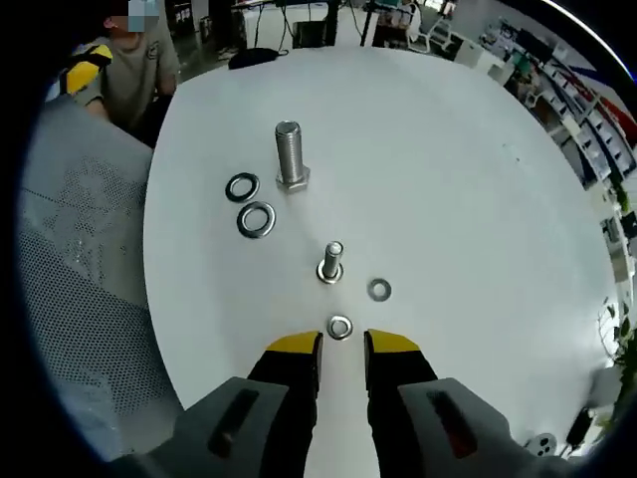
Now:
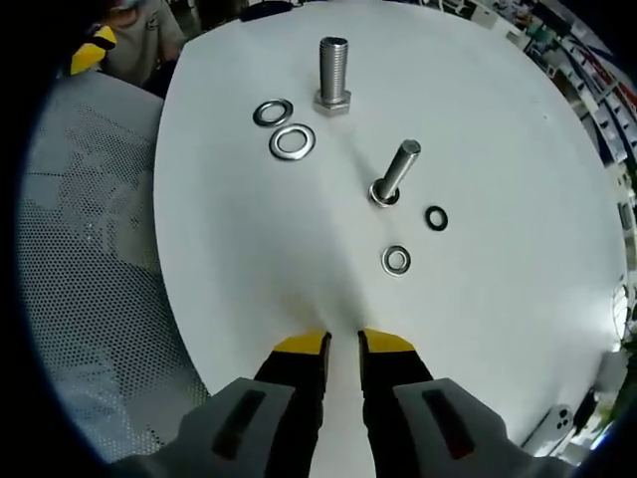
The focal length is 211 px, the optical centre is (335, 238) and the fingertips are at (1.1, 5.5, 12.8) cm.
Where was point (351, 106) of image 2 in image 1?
[310, 183]
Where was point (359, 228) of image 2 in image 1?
[307, 301]
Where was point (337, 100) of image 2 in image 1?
[295, 179]
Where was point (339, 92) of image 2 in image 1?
[297, 172]
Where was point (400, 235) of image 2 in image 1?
[344, 307]
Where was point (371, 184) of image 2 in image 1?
[319, 262]
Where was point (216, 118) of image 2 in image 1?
[195, 185]
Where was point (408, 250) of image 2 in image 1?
[350, 320]
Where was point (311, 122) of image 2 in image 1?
[273, 200]
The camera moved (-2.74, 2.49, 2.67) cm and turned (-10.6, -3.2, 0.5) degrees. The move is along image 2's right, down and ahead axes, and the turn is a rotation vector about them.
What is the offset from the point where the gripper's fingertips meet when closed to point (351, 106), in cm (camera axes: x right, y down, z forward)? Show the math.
Same point in image 1: (310, 183)
Lens distortion: too large to triangulate
Depth by eye ≈ 15.6 cm
Right of the camera ≈ 1.4 cm
Down from the camera ≈ -11.5 cm
Offset = (right, down, depth) − fingertips = (1.4, -11.5, 15.6) − (1.1, 5.5, 12.8) = (0.3, -17.0, 2.8) cm
Between the fingers? no
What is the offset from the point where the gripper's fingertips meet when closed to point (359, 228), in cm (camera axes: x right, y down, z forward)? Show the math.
Same point in image 1: (307, 301)
Lens distortion: small
Without the rotation = (307, 301) rotated by (10.6, 3.2, -0.5) degrees = (320, 260)
Parallax in x = 320 − 359 = -39 px
Pixels from centre = 320 − 335 = -15 px
Depth = (focal length × move right − pixels from centre × move ahead) ÷ parallax = (211 × (-2.74) − (-15) × 2.67) ÷ (-39) = (-578.14 − (-40.05)) ÷ (-39) = -538.09 ÷ (-39) = 13.8 cm
Right of the camera = (x − centre x) × depth ÷ focal length = (359 − 335) × 13.8 ÷ 211 = 1.6 cm
Down from the camera = (y − centre y) × depth ÷ focal length = (228 − 238) × 13.8 ÷ 211 = -0.7 cm
Offset = (right, down, depth) − fingertips = (1.6, -0.7, 13.8) − (1.1, 5.5, 12.8) = (0.5, -6.2, 1.0) cm
Between the fingers? no
